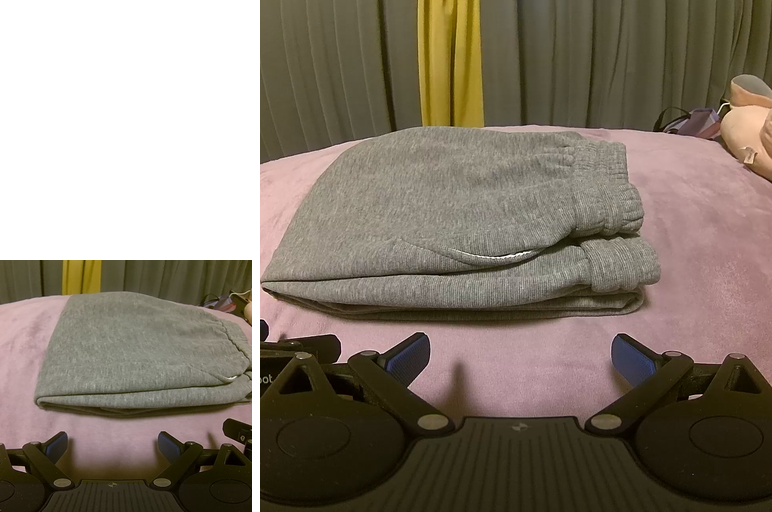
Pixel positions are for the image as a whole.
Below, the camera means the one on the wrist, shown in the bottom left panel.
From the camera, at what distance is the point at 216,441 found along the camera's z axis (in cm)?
19.0

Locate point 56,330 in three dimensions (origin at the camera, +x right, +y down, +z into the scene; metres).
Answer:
(-0.099, -0.082, 0.221)

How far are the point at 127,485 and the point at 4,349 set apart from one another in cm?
30.5

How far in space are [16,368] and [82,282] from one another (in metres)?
0.99

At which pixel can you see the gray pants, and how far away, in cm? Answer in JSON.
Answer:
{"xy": [134, 351], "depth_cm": 20.9}

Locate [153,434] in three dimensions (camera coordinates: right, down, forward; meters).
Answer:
(0.032, 0.055, 0.189)

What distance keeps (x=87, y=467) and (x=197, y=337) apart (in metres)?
0.25

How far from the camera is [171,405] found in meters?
0.17

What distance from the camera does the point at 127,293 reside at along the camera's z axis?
0.939 ft

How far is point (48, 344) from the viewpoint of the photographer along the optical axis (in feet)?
0.68

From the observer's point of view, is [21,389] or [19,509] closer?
[19,509]

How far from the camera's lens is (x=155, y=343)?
0.806 ft

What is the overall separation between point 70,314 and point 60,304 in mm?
180

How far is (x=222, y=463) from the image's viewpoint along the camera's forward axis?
67mm

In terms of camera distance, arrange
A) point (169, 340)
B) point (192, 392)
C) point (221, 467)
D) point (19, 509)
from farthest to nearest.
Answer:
point (169, 340)
point (192, 392)
point (221, 467)
point (19, 509)

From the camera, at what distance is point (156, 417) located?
0.20 metres

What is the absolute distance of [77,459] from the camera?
159 mm

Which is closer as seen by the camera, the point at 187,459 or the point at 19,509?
the point at 19,509
